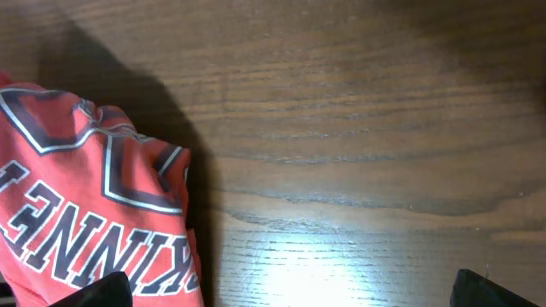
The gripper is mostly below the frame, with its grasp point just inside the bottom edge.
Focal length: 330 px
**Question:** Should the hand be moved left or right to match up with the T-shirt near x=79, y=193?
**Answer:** It's left for the T-shirt near x=79, y=193.

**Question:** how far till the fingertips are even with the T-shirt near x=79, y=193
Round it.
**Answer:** Still 4 in.

